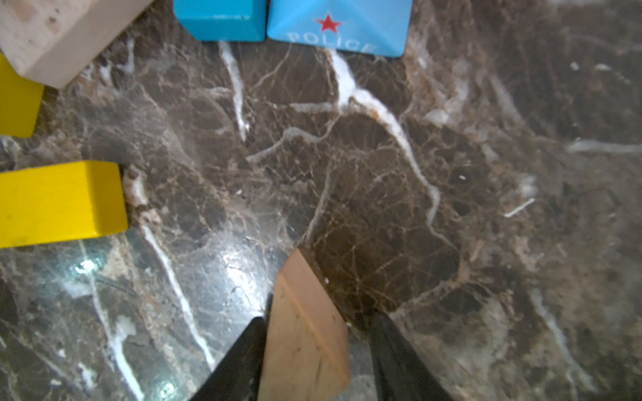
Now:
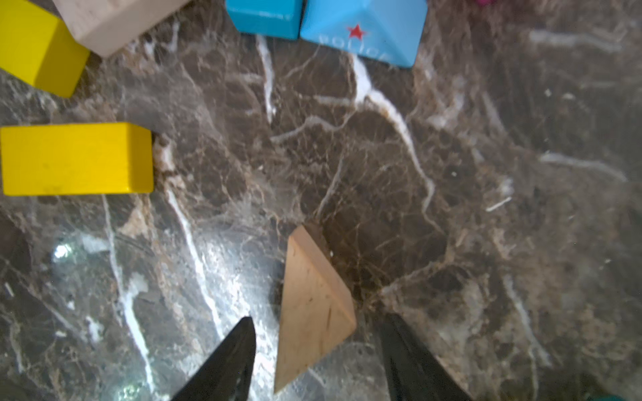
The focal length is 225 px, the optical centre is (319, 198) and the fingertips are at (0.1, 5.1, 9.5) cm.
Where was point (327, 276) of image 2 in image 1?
[318, 318]
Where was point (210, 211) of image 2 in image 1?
[190, 244]
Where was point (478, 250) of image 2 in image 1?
[497, 263]
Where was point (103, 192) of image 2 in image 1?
[71, 238]
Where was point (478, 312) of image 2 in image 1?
[502, 335]
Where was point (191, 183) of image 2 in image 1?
[167, 216]
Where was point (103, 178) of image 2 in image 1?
[69, 224]
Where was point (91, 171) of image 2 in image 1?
[55, 218]
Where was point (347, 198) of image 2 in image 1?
[339, 217]
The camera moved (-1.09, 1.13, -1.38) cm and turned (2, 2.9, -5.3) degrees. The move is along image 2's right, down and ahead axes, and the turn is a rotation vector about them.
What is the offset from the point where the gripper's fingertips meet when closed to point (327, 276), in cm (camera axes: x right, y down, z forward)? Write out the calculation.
Same point in image 1: (318, 318)
Lens distortion: small
Corrected for the turn = (318, 318) rotated by (-2, -2.9, 5.3) degrees = (295, 327)
Disparity in y = 327 - 276 = 51 px
Pixels from centre = 327 - 198 = 129 px
Depth = (focal length * move down - pixels from centre * move ahead) / disparity = (225 * 1.13 - 129 * (-1.38)) / 51 = (254.25 - (-178.02)) / 51 = 432.27 / 51 = 8.5 cm
Right of the camera: about 0.3 cm
Down from the camera: about 2.7 cm
Offset = (right, down, depth) - fingertips = (0.3, 2.7, 8.5) - (0.1, 5.1, 9.5) = (0.2, -2.4, -1.0) cm
Between the fingers? no
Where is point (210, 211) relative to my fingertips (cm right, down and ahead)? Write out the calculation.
Same point in image 1: (190, 244)
Lens distortion: small
Corrected for the turn = (190, 244) rotated by (-2, -2.9, 5.3) degrees = (169, 241)
Disparity in x = 169 - 210 = -41 px
Pixels from centre = 169 - 319 = -150 px
Depth = (focal length * move right - pixels from centre * move ahead) / disparity = (225 * (-1.09) - (-150) * (-1.38)) / (-41) = (-245.25 - 207) / (-41) = -452.25 / (-41) = 11.0 cm
Right of the camera = (x - centre x) * depth / focal length = (210 - 319) * 11.0 / 225 = -5.3 cm
Down from the camera = (y - centre y) * depth / focal length = (211 - 198) * 11.0 / 225 = 0.6 cm
Offset = (right, down, depth) - fingertips = (-5.3, 0.6, 11.0) - (0.1, 5.1, 9.5) = (-5.4, -4.5, 1.5) cm
Between the fingers? no
